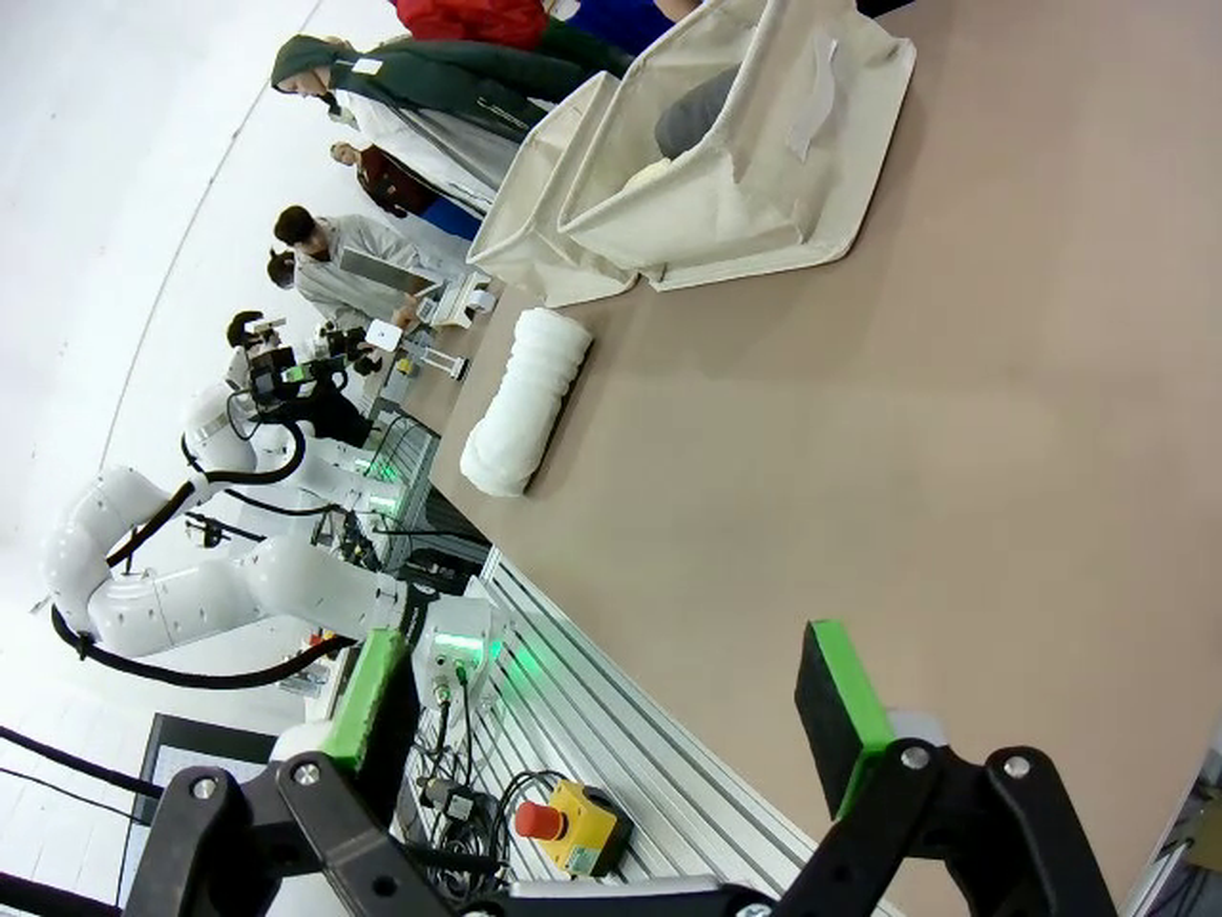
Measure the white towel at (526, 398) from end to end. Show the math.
Physical size ≈ 20.7 cm
Opposite edges: (486, 491), (562, 315)
Size in pixels = √((562 − 486)² + (491 − 315)²) = 192 px
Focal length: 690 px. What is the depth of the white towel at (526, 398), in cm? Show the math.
Depth = focal length × physical size ÷ size in pixels = 690 × 20.7 ÷ 192 = 74.4 cm
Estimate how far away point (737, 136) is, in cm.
38.0
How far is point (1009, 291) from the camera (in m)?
0.312
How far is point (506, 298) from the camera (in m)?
1.232
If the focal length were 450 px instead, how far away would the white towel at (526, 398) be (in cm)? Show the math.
Depth = focal length × physical size ÷ size in pixels = 450 × 20.7 ÷ 192 = 48.5 cm
